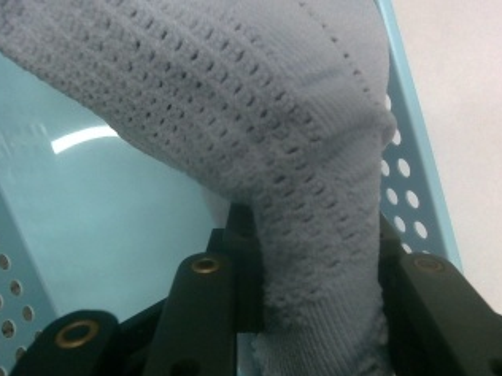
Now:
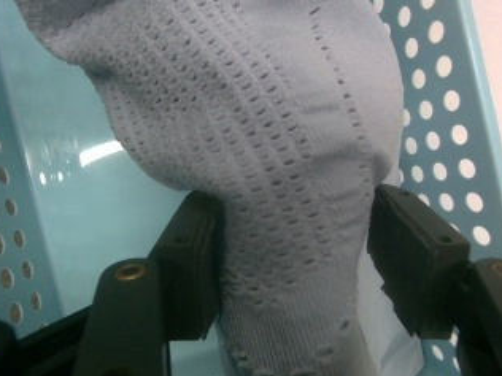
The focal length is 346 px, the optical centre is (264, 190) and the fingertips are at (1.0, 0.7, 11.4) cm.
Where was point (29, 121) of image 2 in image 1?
out of view
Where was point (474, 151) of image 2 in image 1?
[407, 152]
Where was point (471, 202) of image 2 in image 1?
[410, 199]
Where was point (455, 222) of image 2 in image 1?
[401, 216]
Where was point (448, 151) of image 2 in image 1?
[388, 149]
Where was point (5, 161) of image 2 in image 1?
out of view
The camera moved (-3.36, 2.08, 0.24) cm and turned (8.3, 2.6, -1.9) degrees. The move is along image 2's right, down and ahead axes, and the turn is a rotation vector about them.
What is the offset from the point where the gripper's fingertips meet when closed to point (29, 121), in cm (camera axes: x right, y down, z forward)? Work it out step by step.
Same point in image 1: out of view, so can't triangulate
Estimated depth ≈ 17.6 cm
Right of the camera ≈ -12.1 cm
Down from the camera ≈ -3.6 cm
Offset = (right, down, depth) − fingertips = (-12.1, -3.6, 17.6) − (1.0, 0.7, 11.4) = (-13.1, -4.3, 6.2) cm
Would closing now pinch that exact spot? no
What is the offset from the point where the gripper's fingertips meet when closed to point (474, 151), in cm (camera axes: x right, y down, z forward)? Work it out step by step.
Same point in image 1: (407, 152)
Lens distortion: small
With the camera's turn undone = (407, 152) rotated by (-8.3, -2.6, 1.9) degrees = (389, 207)
Disparity in x = 389 − 474 = -85 px
Pixels from centre = 389 − 264 = 125 px
Depth = (focal length × move right − pixels from centre × move ahead) / disparity = (346 × (-3.36) − 125 × 0.24) / (-85) = (-1162.56 − 30) / (-85) = -1192.56 / (-85) = 14.0 cm
Right of the camera = (x − centre x) × depth / focal length = (474 − 264) × 14.0 / 346 = 8.5 cm
Down from the camera = (y − centre y) × depth / focal length = (151 − 190) × 14.0 / 346 = -1.6 cm
Offset = (right, down, depth) − fingertips = (8.5, -1.6, 14.0) − (1.0, 0.7, 11.4) = (7.5, -2.3, 2.6) cm
Would closing now pinch that exact spot? no
